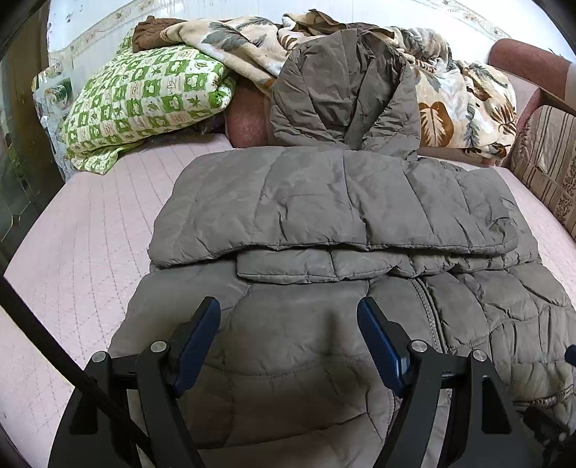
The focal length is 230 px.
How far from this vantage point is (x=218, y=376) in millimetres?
118

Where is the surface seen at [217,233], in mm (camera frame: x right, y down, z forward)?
(-53, -1, 165)

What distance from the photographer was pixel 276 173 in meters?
0.202

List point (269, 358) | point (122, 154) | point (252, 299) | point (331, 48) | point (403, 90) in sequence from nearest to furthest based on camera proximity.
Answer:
point (269, 358), point (252, 299), point (331, 48), point (403, 90), point (122, 154)

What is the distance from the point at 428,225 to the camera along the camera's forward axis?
0.161 m

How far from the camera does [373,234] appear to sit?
0.159 m

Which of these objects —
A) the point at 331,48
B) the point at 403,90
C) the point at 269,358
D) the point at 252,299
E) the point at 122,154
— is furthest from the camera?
the point at 122,154

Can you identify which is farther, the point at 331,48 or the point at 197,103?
the point at 197,103

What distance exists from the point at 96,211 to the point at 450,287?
1.684 feet

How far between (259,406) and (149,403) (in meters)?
0.087

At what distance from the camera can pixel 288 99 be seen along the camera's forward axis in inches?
12.59

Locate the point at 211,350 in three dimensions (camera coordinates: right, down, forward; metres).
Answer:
(-0.051, 0.076, 0.130)

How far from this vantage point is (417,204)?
17.3 cm

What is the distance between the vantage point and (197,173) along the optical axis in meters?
0.242

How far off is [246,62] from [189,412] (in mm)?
501

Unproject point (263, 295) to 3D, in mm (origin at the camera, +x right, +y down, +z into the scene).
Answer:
(-18, 45, 162)

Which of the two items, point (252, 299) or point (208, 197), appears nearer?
point (252, 299)

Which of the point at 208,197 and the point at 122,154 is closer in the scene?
the point at 208,197

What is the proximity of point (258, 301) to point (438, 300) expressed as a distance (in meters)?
0.149

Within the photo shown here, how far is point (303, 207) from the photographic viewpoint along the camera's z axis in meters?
0.168

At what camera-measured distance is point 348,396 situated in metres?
0.109

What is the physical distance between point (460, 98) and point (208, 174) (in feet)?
1.942

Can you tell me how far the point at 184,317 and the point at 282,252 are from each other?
87 mm
